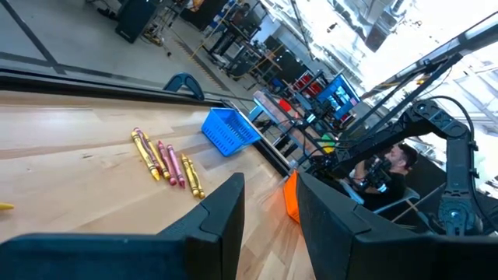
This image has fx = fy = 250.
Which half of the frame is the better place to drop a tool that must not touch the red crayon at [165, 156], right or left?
right
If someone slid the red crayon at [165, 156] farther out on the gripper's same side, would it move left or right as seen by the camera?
left
